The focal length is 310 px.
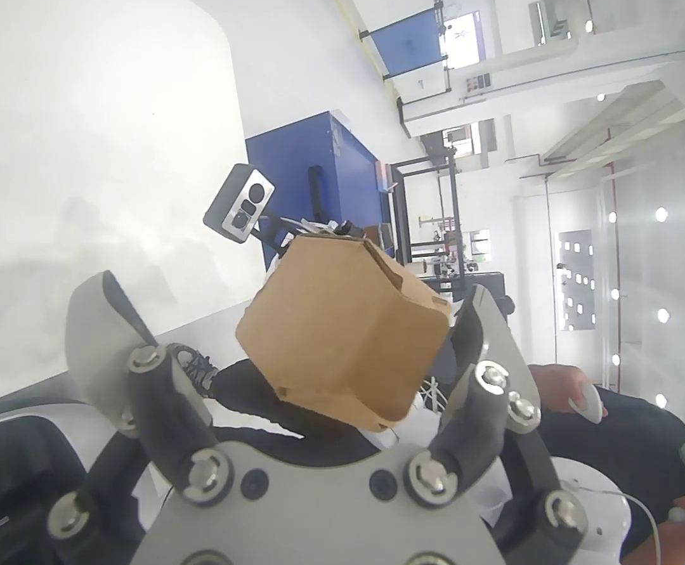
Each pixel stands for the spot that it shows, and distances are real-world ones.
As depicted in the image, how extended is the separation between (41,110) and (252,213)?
30.0 cm

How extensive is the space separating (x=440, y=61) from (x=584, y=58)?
6.994ft

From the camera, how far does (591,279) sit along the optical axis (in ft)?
20.385

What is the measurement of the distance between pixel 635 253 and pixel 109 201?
25.609ft

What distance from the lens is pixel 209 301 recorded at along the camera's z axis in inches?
20.97

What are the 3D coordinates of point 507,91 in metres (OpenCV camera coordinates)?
(2.722, -3.133, 4.921)

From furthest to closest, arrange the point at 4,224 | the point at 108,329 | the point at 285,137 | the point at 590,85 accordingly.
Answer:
1. the point at 590,85
2. the point at 285,137
3. the point at 4,224
4. the point at 108,329

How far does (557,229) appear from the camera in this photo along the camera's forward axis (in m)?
6.430

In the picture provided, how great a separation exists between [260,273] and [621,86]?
6560 millimetres

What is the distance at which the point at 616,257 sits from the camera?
6.046 m

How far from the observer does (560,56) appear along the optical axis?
4.474m

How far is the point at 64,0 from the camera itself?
12.51 inches

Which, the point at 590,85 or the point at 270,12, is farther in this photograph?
the point at 590,85

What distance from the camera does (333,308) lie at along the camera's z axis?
0.473ft

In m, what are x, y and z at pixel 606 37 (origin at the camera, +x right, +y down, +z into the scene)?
(3.931, -3.618, 4.184)

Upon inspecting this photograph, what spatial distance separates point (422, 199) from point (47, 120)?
6.491m

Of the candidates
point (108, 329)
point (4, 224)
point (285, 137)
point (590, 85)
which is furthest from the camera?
point (590, 85)

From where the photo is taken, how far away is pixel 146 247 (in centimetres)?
42.6

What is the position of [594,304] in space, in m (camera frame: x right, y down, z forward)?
(5.069, 0.437, 6.209)

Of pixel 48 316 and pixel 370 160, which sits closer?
pixel 48 316

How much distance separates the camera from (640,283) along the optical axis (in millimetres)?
5509

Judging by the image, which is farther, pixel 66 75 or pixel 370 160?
pixel 370 160

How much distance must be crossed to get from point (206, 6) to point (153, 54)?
1.660 meters
